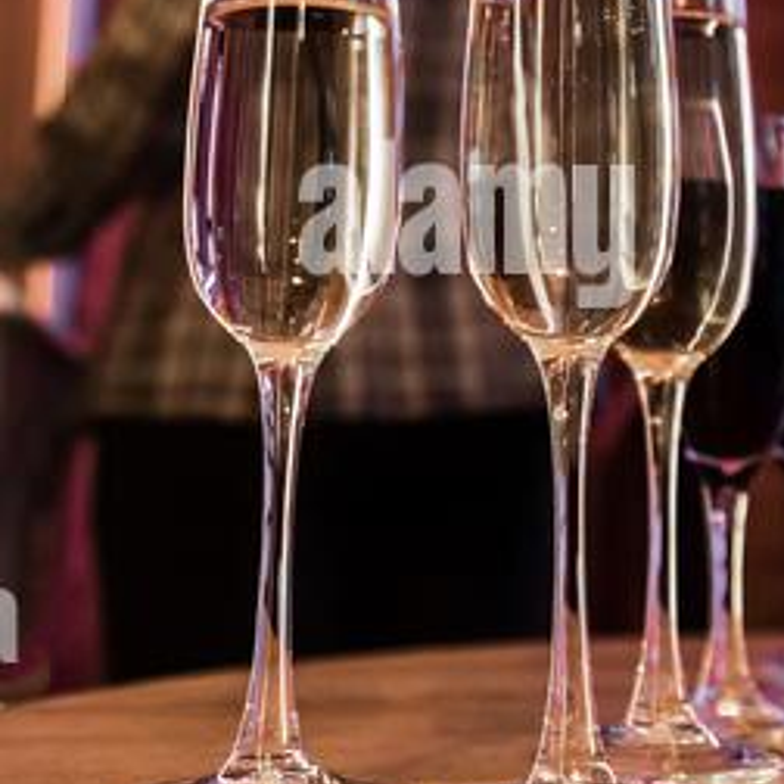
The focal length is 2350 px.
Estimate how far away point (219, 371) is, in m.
1.023
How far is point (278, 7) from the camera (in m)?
0.566
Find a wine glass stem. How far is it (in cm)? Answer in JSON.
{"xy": [570, 598], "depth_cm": 53.0}
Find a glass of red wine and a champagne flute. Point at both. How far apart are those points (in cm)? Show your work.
Glass of red wine: pixel (748, 434), depth ≈ 69.4 cm
Champagne flute: pixel (564, 266), depth ≈ 53.7 cm
Difference across the image ≈ 7.9 cm
Depth difference = 69.4 - 53.7 = 15.7 cm
Straight-line distance = √(difference across the image² + depth difference²) = √(7.9² + 15.7²) = 17.6 cm
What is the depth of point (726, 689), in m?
0.690
